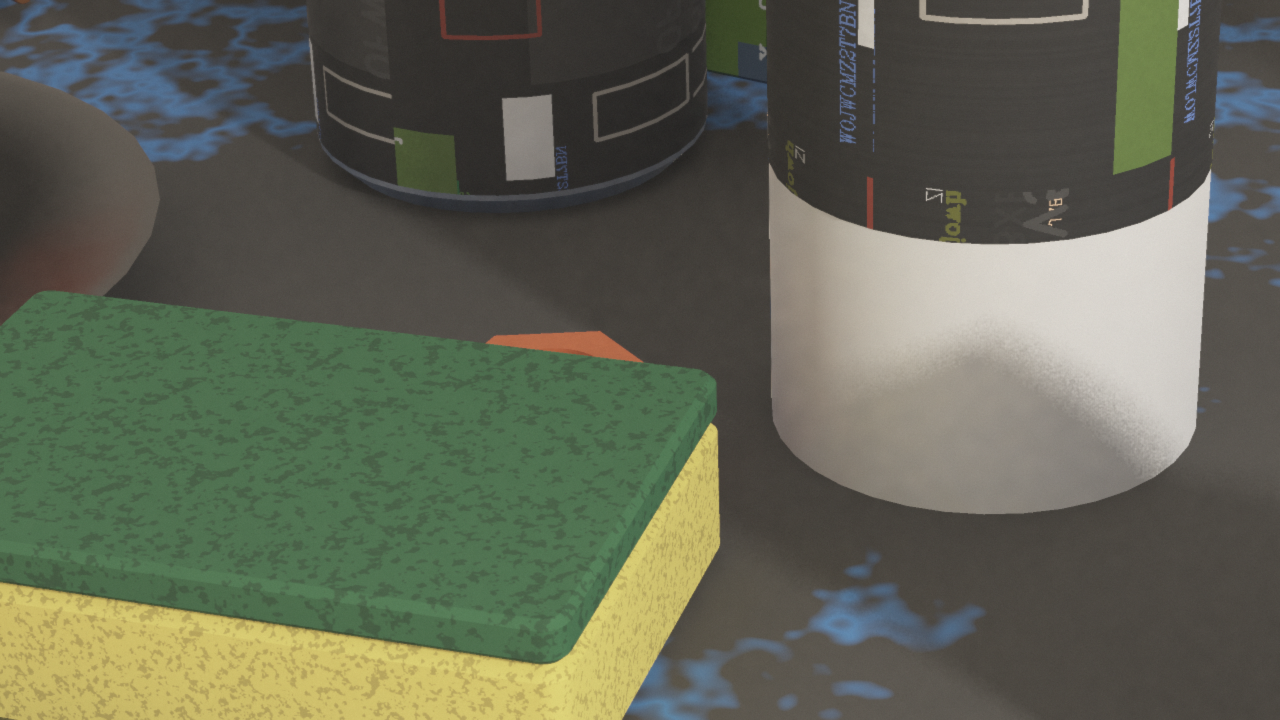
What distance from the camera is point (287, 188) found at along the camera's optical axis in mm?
520

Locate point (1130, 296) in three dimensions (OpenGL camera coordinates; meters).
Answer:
(0.064, 0.008, -0.410)

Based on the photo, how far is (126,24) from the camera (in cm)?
58.8

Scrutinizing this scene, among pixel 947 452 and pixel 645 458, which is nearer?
pixel 645 458

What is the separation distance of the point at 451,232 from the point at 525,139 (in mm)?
19

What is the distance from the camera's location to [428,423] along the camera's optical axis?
1.281 ft

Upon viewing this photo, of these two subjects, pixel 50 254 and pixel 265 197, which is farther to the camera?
pixel 265 197

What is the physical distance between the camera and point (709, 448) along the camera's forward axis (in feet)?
1.312

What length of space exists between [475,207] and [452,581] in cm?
15.7

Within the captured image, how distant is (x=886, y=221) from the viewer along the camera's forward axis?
0.404 meters

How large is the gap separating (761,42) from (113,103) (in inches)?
4.52

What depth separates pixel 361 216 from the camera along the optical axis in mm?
509

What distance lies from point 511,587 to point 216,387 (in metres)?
0.064

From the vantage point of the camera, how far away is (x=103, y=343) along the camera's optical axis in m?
0.413

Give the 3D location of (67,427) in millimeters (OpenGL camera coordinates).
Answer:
(-72, -8, -393)

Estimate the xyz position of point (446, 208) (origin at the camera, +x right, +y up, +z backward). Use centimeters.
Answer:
(-3.1, 2.5, -50.9)

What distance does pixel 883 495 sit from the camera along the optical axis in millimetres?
423

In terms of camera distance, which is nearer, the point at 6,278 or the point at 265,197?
the point at 6,278

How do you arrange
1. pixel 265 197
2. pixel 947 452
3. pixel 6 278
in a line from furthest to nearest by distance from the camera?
pixel 265 197, pixel 6 278, pixel 947 452

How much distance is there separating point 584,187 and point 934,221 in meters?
0.114

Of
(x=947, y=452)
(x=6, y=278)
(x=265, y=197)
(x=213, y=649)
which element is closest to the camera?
(x=213, y=649)

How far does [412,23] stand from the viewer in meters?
0.492

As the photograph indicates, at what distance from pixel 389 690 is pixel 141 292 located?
0.474ft
